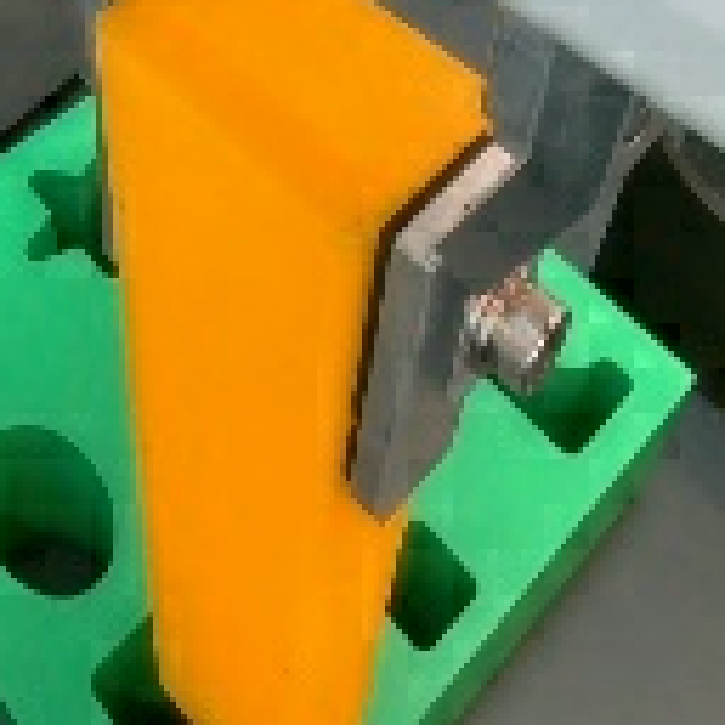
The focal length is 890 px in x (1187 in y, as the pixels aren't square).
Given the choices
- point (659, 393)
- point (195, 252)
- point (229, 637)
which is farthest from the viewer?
point (659, 393)

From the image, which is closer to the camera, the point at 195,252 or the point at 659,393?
the point at 195,252

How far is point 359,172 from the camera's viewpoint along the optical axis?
117 mm

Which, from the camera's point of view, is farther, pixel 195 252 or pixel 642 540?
pixel 642 540

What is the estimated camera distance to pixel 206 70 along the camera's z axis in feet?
0.408

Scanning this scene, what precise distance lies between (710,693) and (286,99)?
261mm

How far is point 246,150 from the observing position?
0.118 m

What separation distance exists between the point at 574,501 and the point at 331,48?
0.189 m

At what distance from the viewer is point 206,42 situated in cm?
12.8

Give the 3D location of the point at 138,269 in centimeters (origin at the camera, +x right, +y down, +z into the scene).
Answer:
(-3.7, -1.2, 14.7)

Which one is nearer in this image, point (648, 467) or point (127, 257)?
point (127, 257)

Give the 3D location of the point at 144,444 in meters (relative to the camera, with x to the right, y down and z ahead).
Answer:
(-0.043, 0.012, 0.173)

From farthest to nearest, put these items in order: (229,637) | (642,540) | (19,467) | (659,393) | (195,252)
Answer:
(642,540), (659,393), (19,467), (229,637), (195,252)

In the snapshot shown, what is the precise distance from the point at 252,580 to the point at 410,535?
12.4cm

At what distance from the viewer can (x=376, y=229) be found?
11.3 cm

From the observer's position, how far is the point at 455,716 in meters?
0.289

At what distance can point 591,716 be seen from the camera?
12.14 inches

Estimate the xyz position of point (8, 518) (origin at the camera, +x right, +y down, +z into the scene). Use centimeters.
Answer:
(-12.4, 4.0, 29.5)

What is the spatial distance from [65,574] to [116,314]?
7.2 centimetres

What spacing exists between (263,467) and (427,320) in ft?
0.142

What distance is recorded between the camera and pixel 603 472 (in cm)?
29.9

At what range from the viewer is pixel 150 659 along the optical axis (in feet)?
0.854

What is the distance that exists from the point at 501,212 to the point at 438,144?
1.3 cm
